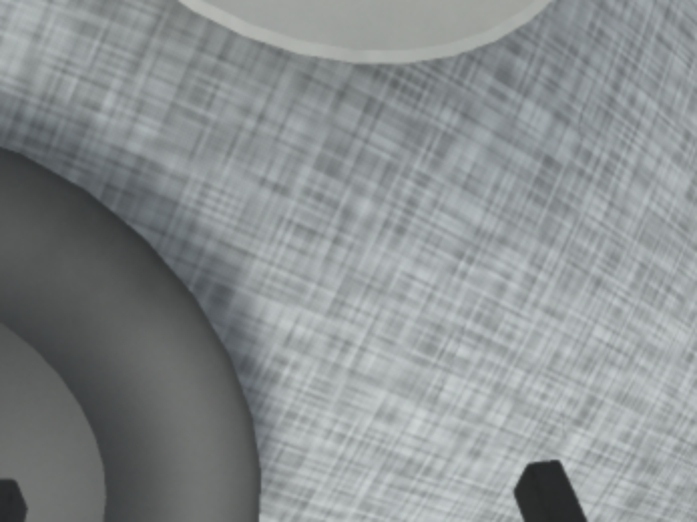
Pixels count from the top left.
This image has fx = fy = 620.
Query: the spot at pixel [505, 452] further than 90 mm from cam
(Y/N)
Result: Y.
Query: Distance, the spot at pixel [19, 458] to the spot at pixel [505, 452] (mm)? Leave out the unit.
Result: 152
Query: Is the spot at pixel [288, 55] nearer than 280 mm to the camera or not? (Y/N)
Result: Y.
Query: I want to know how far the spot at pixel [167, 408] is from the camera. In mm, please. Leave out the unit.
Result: 153
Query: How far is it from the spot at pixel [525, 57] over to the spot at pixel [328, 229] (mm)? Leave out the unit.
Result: 77
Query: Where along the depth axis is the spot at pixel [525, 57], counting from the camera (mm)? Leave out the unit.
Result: 171
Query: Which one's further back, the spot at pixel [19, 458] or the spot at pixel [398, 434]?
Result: spot at pixel [398, 434]
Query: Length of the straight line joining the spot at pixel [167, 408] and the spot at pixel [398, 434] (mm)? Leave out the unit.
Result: 72
